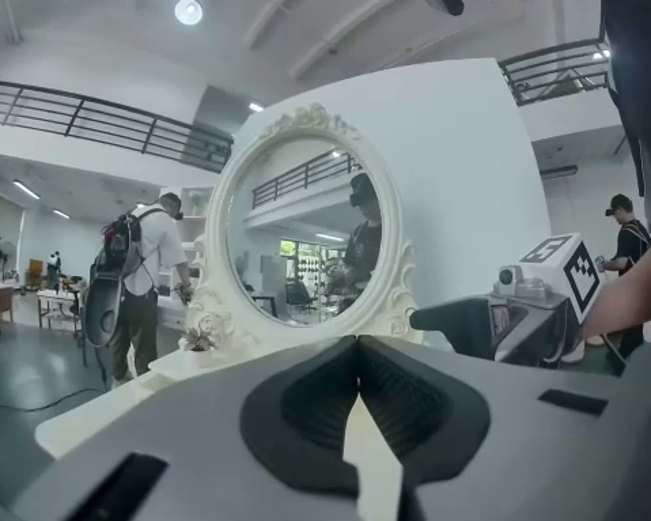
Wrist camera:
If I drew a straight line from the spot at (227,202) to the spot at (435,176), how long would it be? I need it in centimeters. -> 79.2 cm
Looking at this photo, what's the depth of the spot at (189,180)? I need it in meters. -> 3.165 m
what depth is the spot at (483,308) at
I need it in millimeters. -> 188 mm
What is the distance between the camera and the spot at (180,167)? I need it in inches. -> 119.9 in
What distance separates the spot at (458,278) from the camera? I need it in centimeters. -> 65.9 cm
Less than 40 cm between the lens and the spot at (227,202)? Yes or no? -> no
